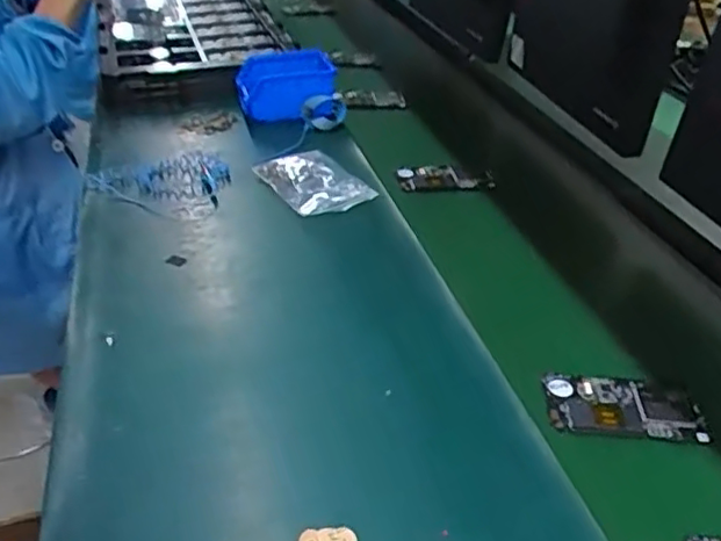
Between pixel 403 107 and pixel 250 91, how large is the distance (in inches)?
10.21

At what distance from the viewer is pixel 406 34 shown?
130.2cm

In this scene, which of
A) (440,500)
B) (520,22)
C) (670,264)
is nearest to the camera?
(440,500)

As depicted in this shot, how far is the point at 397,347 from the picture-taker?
0.608 meters

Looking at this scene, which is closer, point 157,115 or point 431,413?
point 431,413

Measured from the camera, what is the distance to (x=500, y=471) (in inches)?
19.93

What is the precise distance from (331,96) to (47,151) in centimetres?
46.6

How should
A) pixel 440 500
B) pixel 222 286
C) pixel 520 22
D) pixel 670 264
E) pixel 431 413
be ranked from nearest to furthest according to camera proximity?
pixel 440 500
pixel 431 413
pixel 222 286
pixel 670 264
pixel 520 22

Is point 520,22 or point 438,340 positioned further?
point 520,22

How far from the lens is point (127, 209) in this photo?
0.799m

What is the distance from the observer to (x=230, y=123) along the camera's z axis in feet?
3.294

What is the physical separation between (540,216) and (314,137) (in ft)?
1.457

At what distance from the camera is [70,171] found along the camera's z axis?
3.703 ft

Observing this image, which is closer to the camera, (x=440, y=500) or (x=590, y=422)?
(x=440, y=500)

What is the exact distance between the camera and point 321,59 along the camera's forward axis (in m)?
1.054

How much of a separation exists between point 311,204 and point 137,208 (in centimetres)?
20.0

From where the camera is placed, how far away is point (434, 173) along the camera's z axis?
0.908 meters

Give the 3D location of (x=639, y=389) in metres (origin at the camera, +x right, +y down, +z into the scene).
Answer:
(0.237, 0.101, 0.595)

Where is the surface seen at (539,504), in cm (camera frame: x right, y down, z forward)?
(12.3, 16.1, 48.3)

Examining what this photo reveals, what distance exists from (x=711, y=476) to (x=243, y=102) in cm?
75.2

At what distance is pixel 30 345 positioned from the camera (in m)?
1.154

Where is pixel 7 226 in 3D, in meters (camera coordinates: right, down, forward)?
(-0.523, -0.065, 1.038)
